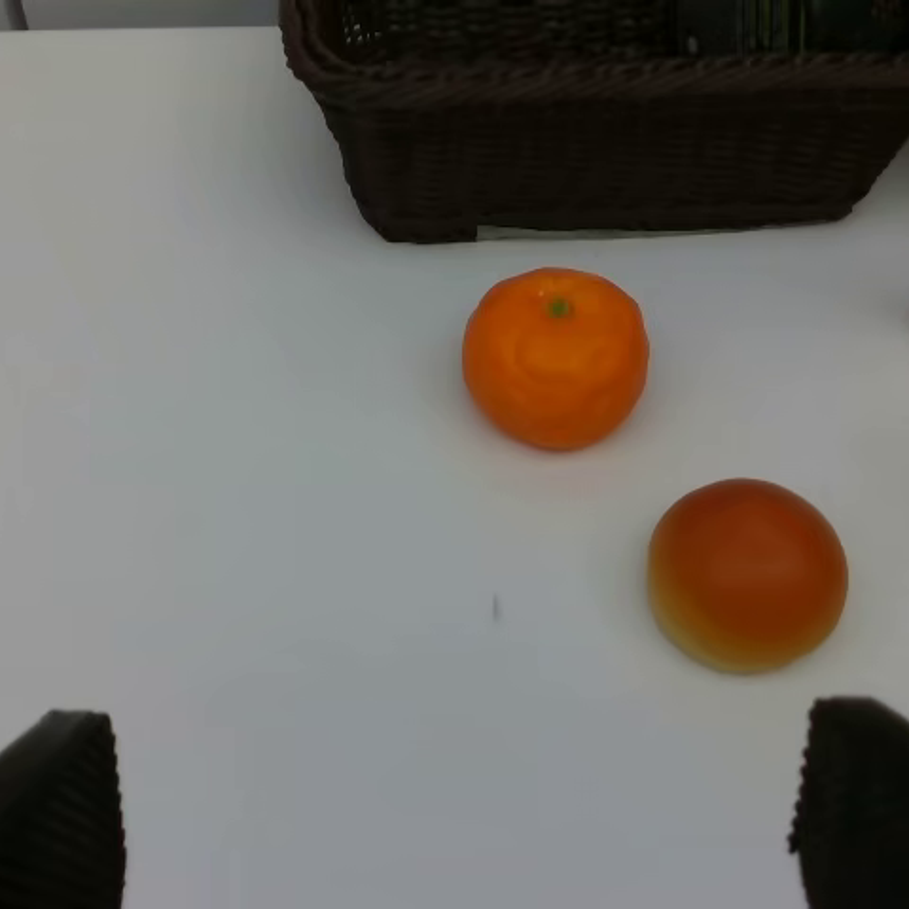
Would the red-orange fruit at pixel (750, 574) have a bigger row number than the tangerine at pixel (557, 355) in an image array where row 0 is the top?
yes
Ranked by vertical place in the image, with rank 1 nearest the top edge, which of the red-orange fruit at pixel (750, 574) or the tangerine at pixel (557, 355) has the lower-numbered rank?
the tangerine
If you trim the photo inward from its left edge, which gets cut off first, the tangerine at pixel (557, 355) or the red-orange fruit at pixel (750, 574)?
the tangerine
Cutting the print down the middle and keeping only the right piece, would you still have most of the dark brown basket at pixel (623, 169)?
yes
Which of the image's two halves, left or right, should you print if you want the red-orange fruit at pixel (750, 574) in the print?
right
